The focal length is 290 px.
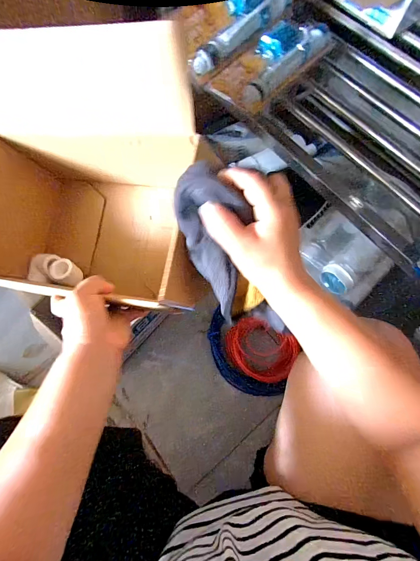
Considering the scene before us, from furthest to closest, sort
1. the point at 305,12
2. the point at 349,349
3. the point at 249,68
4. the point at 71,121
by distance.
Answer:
the point at 305,12 → the point at 249,68 → the point at 71,121 → the point at 349,349

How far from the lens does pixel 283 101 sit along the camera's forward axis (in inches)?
21.89

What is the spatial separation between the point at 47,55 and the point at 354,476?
694mm

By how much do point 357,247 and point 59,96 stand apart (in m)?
0.639

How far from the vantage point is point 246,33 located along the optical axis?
0.542m

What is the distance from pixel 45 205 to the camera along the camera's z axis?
47.8 centimetres

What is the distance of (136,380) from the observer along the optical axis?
2.342 feet

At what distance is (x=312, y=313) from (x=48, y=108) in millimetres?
503

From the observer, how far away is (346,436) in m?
0.327

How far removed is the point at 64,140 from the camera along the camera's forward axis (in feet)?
1.591

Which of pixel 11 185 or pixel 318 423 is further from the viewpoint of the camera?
pixel 11 185

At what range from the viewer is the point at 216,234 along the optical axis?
25.8 centimetres

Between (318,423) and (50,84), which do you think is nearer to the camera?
(318,423)

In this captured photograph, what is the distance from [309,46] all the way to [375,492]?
0.708m

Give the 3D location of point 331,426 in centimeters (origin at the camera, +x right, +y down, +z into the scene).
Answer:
(14.4, 17.3, 33.8)

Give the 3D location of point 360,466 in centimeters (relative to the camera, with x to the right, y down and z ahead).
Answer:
(16.4, 20.3, 31.2)

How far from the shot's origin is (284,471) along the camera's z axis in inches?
14.17

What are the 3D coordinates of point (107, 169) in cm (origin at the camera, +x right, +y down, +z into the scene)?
(-20.2, -21.7, 56.1)

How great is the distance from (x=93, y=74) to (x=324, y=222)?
0.546 meters

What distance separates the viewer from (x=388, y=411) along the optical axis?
0.864ft

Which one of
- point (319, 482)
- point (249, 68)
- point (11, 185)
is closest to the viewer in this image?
point (319, 482)

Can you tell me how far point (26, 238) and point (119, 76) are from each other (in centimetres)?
32.3

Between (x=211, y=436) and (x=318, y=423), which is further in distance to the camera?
(x=211, y=436)
